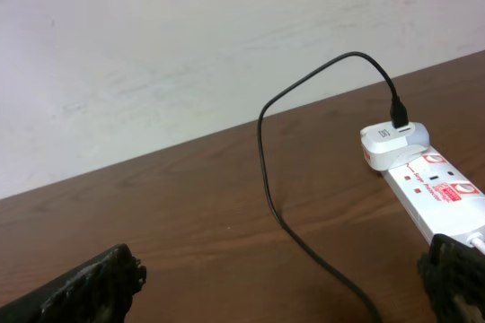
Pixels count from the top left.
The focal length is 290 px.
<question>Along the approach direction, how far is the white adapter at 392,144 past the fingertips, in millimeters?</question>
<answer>224 mm</answer>
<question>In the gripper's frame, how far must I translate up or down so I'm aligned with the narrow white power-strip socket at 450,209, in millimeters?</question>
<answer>Down 75 mm</answer>
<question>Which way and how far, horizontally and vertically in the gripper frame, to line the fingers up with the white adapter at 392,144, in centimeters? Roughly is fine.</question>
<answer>Right 13 cm; down 5 cm</answer>
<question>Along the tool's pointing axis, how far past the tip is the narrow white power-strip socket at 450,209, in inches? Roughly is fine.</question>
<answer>6 in</answer>
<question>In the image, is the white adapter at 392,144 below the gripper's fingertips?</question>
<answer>No</answer>
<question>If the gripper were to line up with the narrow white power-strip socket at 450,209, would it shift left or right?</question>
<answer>Right</answer>
